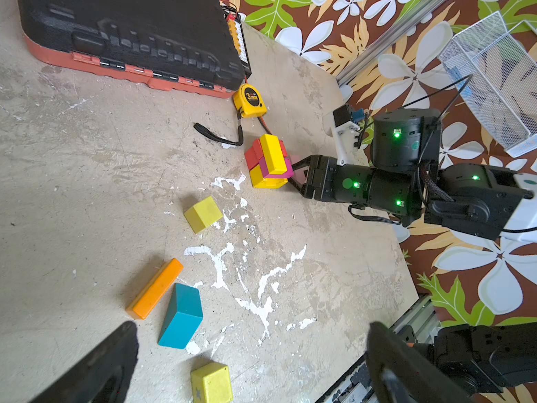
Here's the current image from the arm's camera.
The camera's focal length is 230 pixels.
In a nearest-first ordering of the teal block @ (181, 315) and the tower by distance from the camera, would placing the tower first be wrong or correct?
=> wrong
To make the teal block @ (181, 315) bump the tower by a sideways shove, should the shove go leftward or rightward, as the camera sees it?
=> rightward
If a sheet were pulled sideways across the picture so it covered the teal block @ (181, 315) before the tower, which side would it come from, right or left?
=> left
